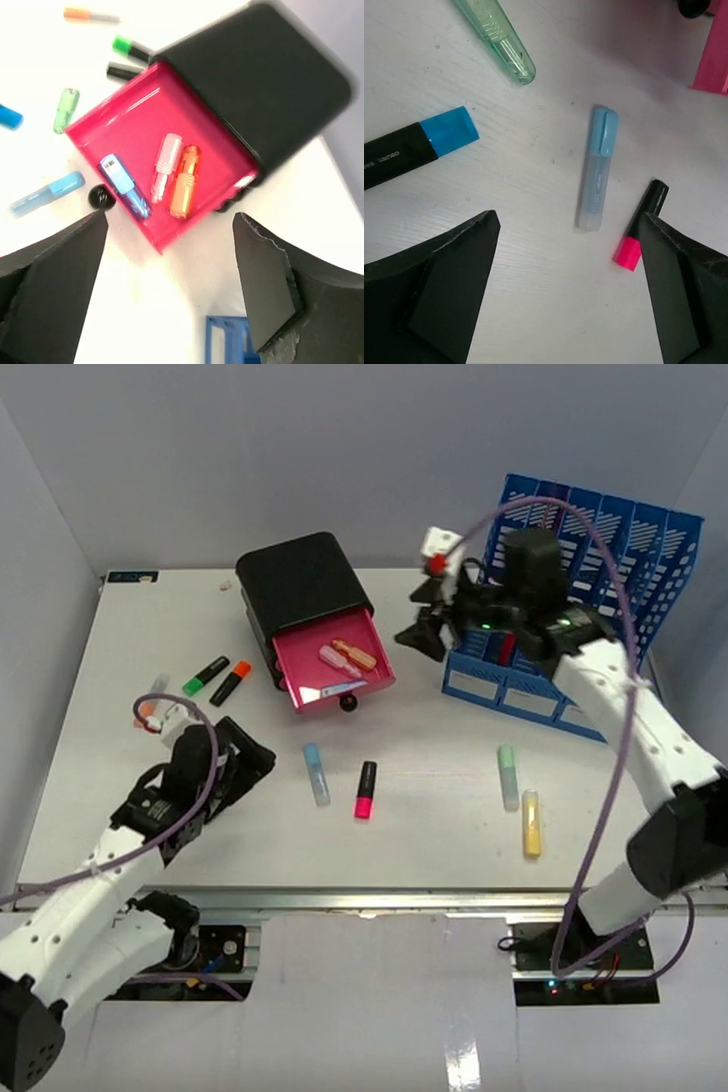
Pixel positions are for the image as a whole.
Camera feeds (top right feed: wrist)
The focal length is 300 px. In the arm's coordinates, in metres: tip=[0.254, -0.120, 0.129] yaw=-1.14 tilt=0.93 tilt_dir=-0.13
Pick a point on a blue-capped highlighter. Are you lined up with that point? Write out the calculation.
Blue-capped highlighter: at (402, 148)
Where the gripper would land if it went straight down: (491, 189)
Error right in the image ~ -0.062 m
Error up in the image ~ 0.034 m
Image right, in the arm's axes = (cos(yaw), sin(yaw)) = (cos(-1.14), sin(-1.14)) = (0.418, -0.909)
Image up, in the arm's axes = (-sin(yaw), cos(yaw)) = (0.909, 0.418)
Move = error right * image right + error up * image up = -0.062 * (0.418, -0.909) + 0.034 * (0.909, 0.418) = (0.005, 0.071) m
New position = tip + move = (0.254, -0.120) + (0.005, 0.071) = (0.259, -0.049) m
Distance to move = sqrt(0.005**2 + 0.071**2) = 0.071 m
Lined up (within 0.02 m)? 0.071 >= 0.02, so no
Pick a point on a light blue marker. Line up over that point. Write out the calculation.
Light blue marker: at (596, 178)
Where the gripper would land if it went straight down: (491, 189)
Error right in the image ~ 0.096 m
Error up in the image ~ 0.004 m
Image right, in the arm's axes = (cos(yaw), sin(yaw)) = (cos(-1.14), sin(-1.14)) = (0.418, -0.909)
Image up, in the arm's axes = (-sin(yaw), cos(yaw)) = (0.909, 0.418)
Move = error right * image right + error up * image up = 0.096 * (0.418, -0.909) + 0.004 * (0.909, 0.418) = (0.044, -0.086) m
New position = tip + move = (0.254, -0.120) + (0.044, -0.086) = (0.298, -0.206) m
Distance to move = sqrt(0.044**2 + (-0.086)**2) = 0.097 m
Already lined up (within 0.02 m)? 0.097 >= 0.02, so no
